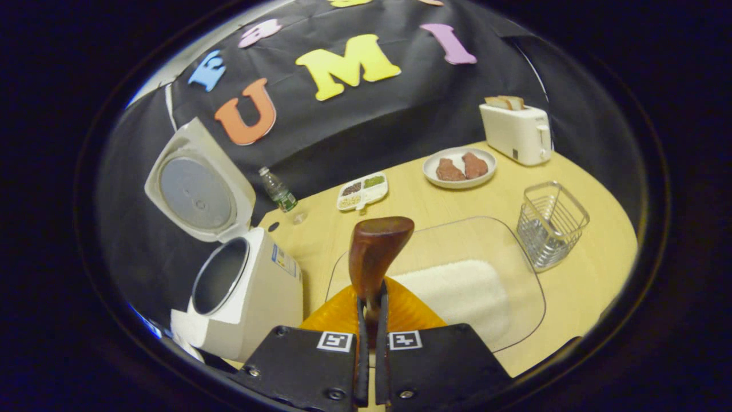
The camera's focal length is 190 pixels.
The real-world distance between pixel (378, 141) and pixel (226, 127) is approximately 27.1 in.
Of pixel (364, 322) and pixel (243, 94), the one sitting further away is pixel (243, 94).
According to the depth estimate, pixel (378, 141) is 26.2 in from the camera.
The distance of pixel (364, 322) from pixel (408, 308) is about 1.1 in.
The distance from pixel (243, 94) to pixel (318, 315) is 35.6 in.
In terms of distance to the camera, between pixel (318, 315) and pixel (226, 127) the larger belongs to pixel (226, 127).
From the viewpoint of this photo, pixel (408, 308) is 3.8 in away.
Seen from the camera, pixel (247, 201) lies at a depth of 10.1 in.
